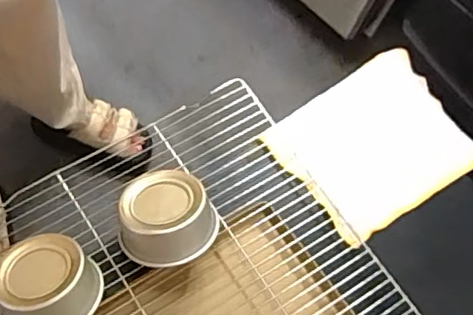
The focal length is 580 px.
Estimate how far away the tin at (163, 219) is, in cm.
61.5
